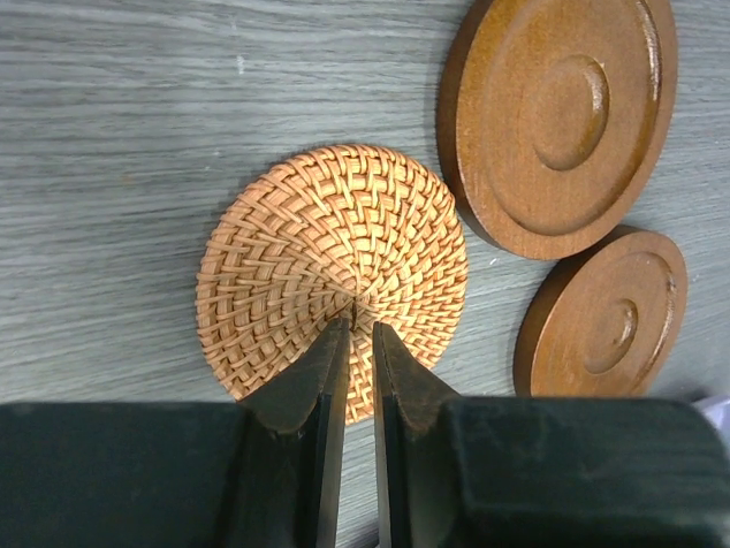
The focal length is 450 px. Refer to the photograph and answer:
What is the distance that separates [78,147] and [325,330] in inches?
3.05

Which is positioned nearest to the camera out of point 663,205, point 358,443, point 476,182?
point 476,182

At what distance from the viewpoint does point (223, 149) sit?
0.12 meters

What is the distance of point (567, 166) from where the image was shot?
6.83 inches

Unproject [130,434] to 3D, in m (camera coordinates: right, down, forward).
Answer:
(-0.017, 0.012, 0.033)

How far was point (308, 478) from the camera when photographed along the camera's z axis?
0.204 ft

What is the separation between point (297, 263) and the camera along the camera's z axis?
0.446ft

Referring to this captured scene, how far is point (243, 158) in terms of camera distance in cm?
12.7

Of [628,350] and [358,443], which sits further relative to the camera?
[628,350]

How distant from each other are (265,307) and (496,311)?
0.334 feet

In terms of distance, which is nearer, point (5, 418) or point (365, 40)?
point (5, 418)

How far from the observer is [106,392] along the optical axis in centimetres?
13.0

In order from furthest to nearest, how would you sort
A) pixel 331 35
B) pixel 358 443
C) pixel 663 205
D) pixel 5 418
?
1. pixel 663 205
2. pixel 358 443
3. pixel 331 35
4. pixel 5 418

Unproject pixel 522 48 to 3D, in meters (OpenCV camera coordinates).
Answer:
(0.051, -0.074, 0.147)

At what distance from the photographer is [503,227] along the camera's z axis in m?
0.17

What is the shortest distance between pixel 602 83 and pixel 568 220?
0.05m

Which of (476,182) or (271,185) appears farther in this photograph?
(476,182)

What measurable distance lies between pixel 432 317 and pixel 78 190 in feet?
0.38

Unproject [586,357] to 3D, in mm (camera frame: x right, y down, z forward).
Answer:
(108, 41, 218)

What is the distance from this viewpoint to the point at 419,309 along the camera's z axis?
6.28 inches

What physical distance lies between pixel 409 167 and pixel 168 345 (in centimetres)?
9.2

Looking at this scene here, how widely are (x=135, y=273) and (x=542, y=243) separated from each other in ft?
0.47

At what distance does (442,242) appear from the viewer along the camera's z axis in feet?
0.51
